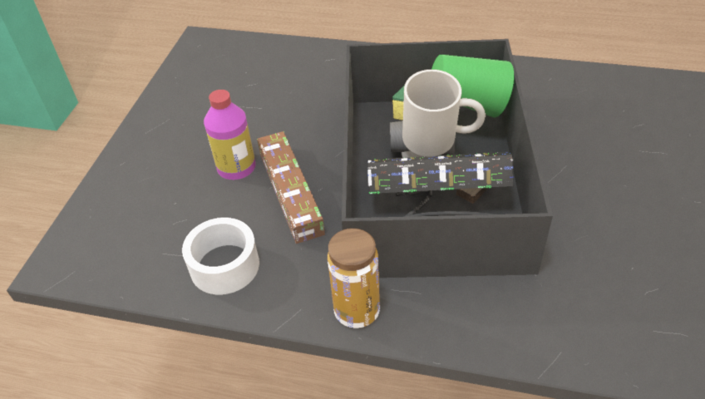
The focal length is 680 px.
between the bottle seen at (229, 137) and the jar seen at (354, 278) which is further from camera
the bottle
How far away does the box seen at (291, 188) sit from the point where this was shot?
around 101.1cm
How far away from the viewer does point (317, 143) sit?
around 113.0cm
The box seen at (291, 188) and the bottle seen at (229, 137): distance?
around 12.0cm
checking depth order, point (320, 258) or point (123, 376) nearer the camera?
point (320, 258)
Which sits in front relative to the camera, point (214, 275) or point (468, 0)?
point (214, 275)
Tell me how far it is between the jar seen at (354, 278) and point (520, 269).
around 25.4cm
